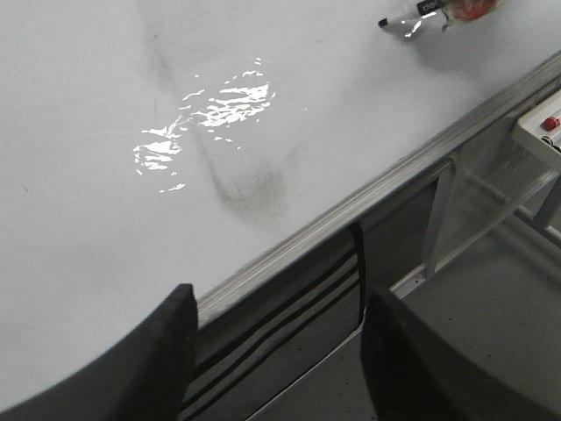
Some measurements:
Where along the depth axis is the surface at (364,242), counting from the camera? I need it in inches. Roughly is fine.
20 in.
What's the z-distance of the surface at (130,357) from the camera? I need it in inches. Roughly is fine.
3 in.
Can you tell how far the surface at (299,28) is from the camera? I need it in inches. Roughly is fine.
12 in.
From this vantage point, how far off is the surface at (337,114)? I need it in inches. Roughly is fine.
13 in.
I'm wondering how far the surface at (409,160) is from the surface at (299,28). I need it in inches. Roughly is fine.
5 in.
